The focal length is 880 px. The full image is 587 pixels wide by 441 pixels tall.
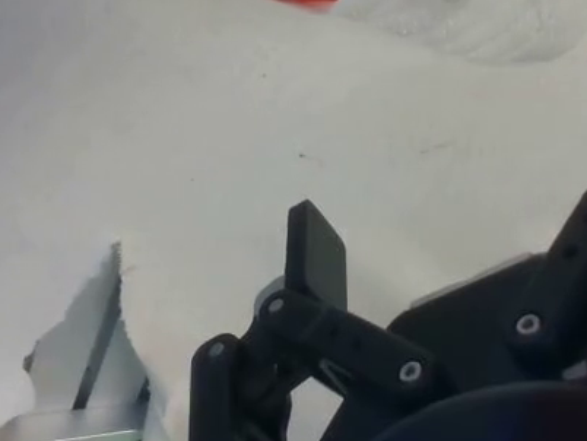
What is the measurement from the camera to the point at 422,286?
57.6 cm

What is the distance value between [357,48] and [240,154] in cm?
7.5

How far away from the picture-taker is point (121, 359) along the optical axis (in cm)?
54.0

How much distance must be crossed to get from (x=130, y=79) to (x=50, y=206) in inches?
3.17

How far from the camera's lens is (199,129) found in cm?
40.5

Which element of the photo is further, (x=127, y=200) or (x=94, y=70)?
(x=127, y=200)

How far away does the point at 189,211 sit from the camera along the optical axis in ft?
1.466

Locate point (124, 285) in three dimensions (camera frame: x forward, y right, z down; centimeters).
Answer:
(46.6, -8.7, 3.4)

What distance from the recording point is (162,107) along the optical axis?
389 millimetres

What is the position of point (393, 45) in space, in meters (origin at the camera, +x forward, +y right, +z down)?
(0.401, 0.045, -0.078)

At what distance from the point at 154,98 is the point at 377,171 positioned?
135 millimetres

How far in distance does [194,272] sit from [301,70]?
5.69 inches

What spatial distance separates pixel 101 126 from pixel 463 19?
16.2cm

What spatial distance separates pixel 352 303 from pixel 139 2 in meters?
0.274

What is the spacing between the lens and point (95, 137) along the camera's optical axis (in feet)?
1.284

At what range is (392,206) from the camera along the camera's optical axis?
495 millimetres

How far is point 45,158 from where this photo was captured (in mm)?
393

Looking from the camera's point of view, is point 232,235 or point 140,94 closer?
point 140,94

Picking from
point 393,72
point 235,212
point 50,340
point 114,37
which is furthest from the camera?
point 50,340

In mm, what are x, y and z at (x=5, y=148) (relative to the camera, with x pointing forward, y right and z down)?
(382, -119, -30)

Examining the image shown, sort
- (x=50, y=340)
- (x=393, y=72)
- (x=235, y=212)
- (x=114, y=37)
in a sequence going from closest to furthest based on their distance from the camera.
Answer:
1. (x=114, y=37)
2. (x=393, y=72)
3. (x=235, y=212)
4. (x=50, y=340)

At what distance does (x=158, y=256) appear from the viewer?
1.533 ft

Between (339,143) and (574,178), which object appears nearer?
(339,143)
